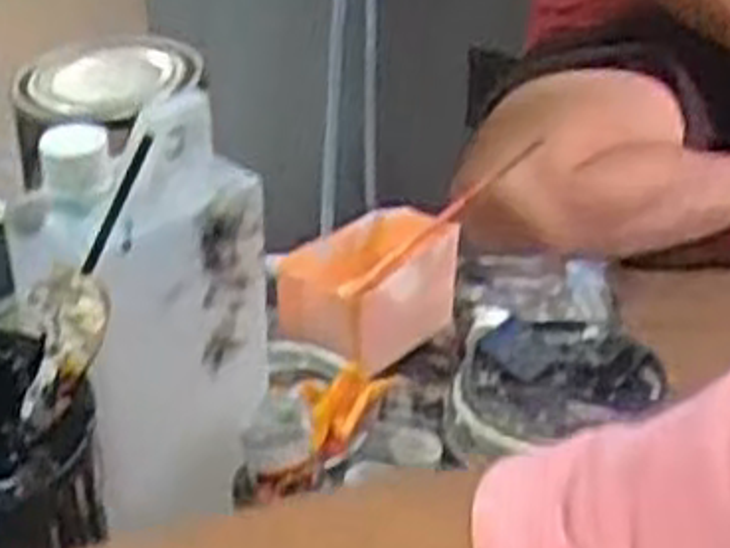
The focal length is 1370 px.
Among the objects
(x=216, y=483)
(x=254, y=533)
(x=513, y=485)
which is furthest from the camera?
(x=216, y=483)

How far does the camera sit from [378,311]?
77.4cm

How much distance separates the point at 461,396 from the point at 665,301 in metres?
1.10

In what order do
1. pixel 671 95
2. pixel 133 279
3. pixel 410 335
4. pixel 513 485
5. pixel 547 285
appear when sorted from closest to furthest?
pixel 513 485
pixel 133 279
pixel 410 335
pixel 547 285
pixel 671 95

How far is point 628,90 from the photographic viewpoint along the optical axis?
1.64m

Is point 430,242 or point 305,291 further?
point 430,242

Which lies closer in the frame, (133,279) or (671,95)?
(133,279)

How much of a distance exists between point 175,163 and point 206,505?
0.497 ft

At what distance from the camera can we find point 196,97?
55.2cm

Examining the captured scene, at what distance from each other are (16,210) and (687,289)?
1346mm

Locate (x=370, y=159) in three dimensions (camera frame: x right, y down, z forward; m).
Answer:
(0.008, -0.196, 2.371)

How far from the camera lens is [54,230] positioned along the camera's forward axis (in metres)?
0.52

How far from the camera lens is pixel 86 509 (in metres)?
0.52

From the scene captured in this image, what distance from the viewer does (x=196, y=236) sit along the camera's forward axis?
531mm

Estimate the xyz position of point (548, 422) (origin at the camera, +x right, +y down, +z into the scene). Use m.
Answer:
(0.090, 0.074, 0.695)

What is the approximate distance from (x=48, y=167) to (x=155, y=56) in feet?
0.86

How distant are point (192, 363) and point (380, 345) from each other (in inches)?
9.51

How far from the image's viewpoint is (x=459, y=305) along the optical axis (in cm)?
87.5

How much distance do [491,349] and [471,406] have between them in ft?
0.16

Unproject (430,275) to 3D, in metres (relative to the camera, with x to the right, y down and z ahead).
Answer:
(0.036, 0.001, 0.784)

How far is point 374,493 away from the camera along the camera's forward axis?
32.2 cm

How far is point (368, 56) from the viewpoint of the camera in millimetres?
2100

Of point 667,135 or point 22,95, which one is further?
point 667,135
